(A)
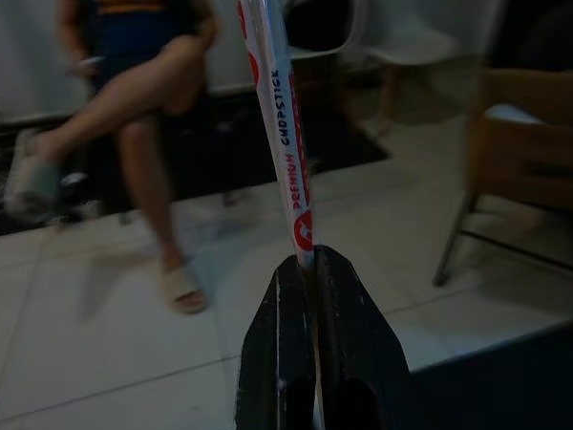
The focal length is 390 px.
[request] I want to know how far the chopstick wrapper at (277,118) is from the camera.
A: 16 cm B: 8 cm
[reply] B
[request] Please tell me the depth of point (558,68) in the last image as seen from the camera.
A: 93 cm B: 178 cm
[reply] A
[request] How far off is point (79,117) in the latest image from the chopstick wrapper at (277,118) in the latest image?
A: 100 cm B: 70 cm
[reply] A
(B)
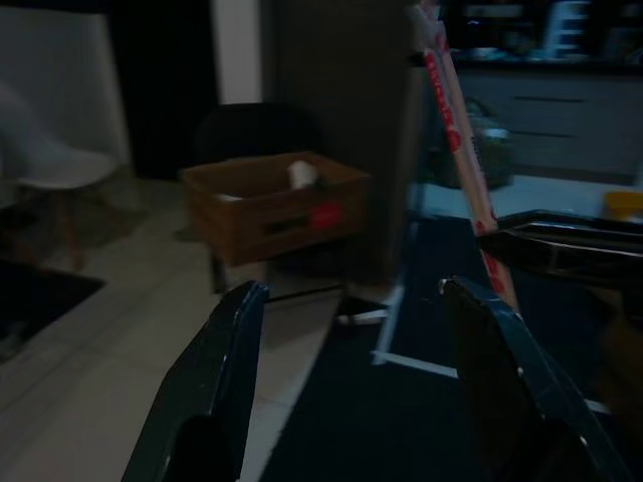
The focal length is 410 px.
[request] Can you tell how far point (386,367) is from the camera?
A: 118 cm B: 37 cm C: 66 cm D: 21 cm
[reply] A
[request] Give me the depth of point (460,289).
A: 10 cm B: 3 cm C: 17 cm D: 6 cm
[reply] A
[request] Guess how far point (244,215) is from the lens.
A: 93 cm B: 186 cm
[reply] A
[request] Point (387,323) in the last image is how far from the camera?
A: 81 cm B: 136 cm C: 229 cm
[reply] B
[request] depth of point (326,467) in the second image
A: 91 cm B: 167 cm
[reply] A
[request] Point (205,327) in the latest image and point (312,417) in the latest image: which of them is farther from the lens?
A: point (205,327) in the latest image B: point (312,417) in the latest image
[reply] B
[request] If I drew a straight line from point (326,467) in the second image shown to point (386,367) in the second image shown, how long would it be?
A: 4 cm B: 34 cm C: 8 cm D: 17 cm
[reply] B
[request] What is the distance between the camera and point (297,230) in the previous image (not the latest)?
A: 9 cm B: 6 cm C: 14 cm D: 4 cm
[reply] A
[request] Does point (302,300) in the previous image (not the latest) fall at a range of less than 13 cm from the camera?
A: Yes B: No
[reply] A
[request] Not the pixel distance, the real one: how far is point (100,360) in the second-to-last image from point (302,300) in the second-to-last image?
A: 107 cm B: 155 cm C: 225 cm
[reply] A
